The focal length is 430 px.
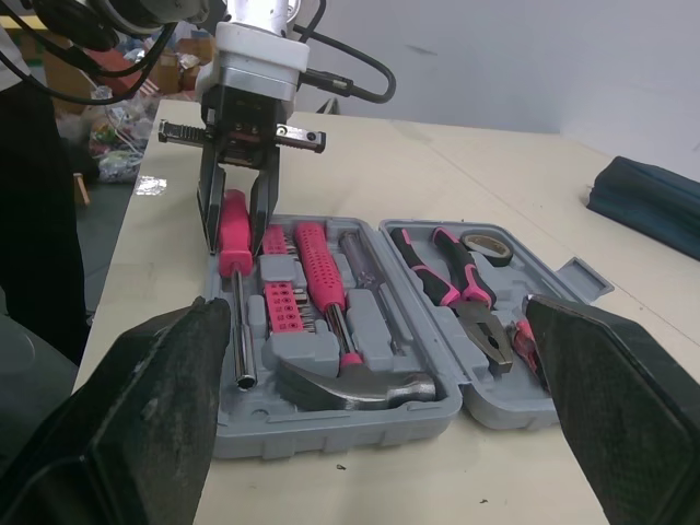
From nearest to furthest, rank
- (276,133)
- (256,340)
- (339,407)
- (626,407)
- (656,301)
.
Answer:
1. (626,407)
2. (339,407)
3. (256,340)
4. (276,133)
5. (656,301)

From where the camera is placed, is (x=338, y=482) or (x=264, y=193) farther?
(x=264, y=193)

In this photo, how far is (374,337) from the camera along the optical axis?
237 millimetres

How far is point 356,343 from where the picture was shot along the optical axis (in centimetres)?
23.3

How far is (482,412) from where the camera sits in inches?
8.21

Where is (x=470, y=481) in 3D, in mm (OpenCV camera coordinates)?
(53, 96, 186)

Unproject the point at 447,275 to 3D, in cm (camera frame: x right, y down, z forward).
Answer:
(7.2, 0.9, 31.7)

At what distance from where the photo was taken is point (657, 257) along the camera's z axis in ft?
1.456

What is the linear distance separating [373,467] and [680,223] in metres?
0.479

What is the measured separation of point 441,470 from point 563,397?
0.407ft

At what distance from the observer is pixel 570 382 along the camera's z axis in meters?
0.081

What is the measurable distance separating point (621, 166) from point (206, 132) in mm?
490

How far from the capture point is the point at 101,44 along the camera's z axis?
0.321m

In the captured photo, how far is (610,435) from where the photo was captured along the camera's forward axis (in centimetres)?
6.8

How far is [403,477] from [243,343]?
0.320ft

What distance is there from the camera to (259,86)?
226mm

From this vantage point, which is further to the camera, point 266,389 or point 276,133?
point 276,133

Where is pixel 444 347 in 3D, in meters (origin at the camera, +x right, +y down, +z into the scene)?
(0.052, 0.047, 0.238)

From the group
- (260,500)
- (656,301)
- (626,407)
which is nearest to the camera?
(626,407)

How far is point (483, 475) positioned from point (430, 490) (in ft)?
0.090

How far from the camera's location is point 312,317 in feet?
0.828

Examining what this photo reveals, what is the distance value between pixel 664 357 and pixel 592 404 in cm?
1.5

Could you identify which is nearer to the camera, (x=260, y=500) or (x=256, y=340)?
(x=260, y=500)
